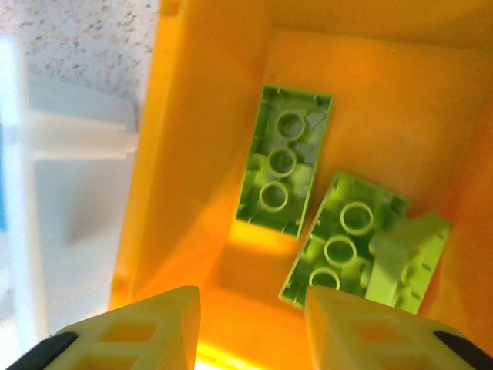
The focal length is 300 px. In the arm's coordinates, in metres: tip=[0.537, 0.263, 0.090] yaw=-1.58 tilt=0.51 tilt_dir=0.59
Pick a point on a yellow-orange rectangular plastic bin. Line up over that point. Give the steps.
Yellow-orange rectangular plastic bin: at (186, 154)
Where the gripper would land: (290, 249)
Offset right in the image ≈ -0.025 m
Offset up in the image ≈ 0.046 m
Image right, in the arm's axes = (cos(yaw), sin(yaw)) = (cos(-1.58), sin(-1.58)) = (-0.009, -1.000)
Image up, in the arm's axes = (-sin(yaw), cos(yaw)) = (1.000, -0.009)
Move = offset right * image right + offset up * image up = -0.025 * (-0.009, -1.000) + 0.046 * (1.000, -0.009) = (0.046, 0.025) m
Goal = tip + move = (0.537, 0.263) + (0.046, 0.025) = (0.583, 0.288) m
Distance to move = sqrt(0.046^2 + 0.025^2) = 0.052 m
Lined up already (within 0.02 m)? 0.052 >= 0.02, so no
